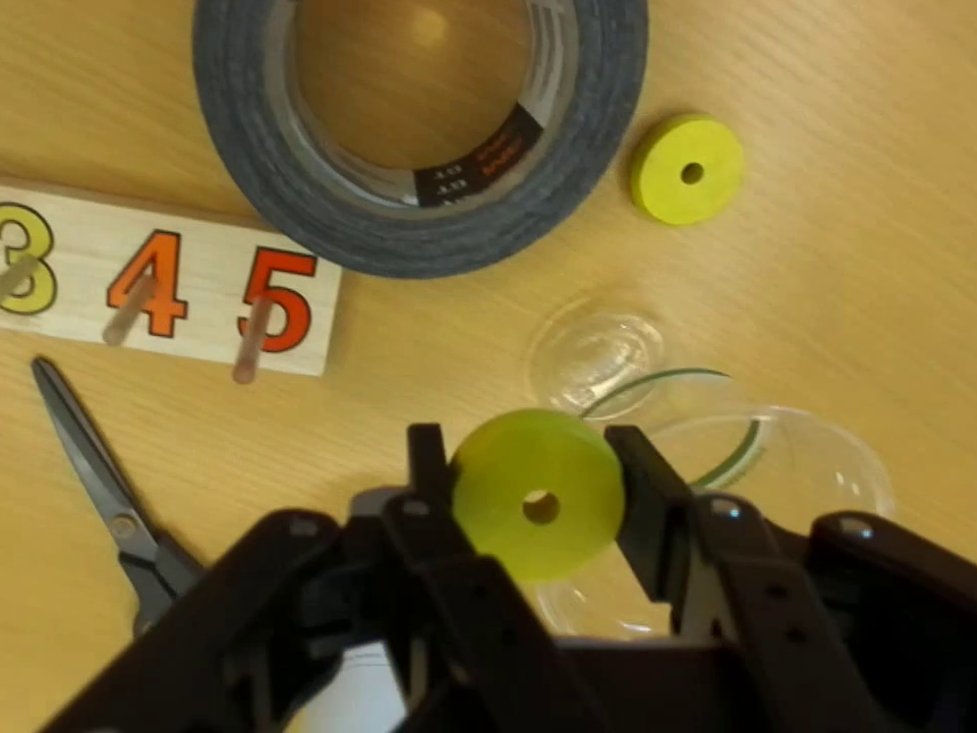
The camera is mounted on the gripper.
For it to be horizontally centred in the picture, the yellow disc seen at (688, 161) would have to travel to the left.
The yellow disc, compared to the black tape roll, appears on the right side in the image.
